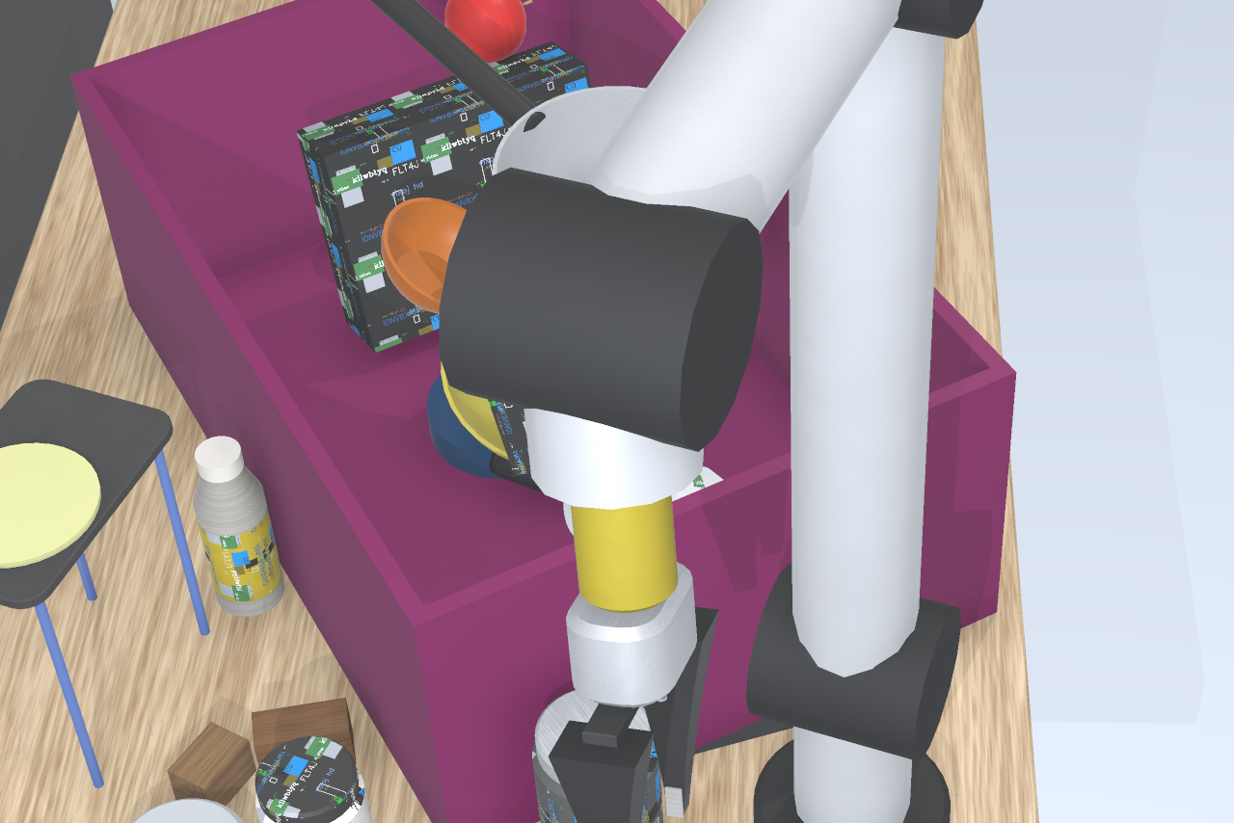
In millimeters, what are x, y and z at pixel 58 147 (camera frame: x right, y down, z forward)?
(-547, -258, 2401)

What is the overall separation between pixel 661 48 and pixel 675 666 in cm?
84.9

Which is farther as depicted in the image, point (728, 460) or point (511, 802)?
point (728, 460)

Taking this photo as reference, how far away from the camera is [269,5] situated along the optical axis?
2186 mm

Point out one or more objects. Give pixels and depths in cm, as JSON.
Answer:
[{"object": "block", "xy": [213, 766], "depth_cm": 153.5}]

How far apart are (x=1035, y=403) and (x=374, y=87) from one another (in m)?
1.322

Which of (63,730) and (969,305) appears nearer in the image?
(63,730)

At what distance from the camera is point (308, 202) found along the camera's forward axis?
1911 mm

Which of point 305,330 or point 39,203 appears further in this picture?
point 39,203

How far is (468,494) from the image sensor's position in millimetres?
1733

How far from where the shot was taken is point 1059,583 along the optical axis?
9.069 ft

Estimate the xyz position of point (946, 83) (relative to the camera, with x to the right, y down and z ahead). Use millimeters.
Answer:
(275, -275, 2050)

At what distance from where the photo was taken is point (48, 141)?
93.33 inches

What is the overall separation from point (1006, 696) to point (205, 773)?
51.2 centimetres

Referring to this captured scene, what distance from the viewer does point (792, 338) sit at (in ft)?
3.988

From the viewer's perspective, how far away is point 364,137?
1756 mm

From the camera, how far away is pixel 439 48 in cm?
171.1

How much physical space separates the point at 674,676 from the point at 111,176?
88.0cm
